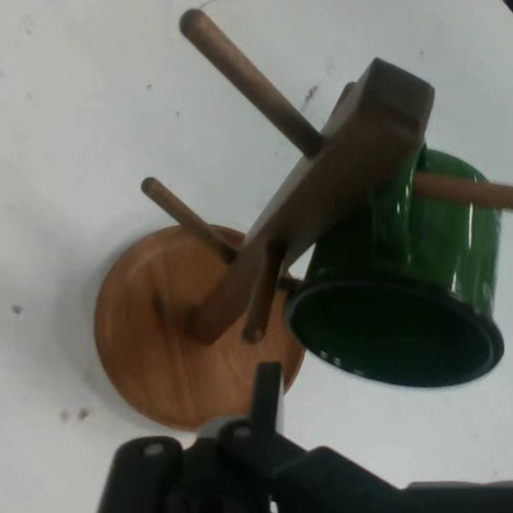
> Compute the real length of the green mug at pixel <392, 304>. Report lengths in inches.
4.2
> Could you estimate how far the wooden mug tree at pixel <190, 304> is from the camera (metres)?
0.474
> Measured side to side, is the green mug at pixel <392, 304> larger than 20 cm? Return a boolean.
False
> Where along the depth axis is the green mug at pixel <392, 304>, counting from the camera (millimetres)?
319
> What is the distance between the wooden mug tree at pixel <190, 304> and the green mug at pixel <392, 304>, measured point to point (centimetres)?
20.3
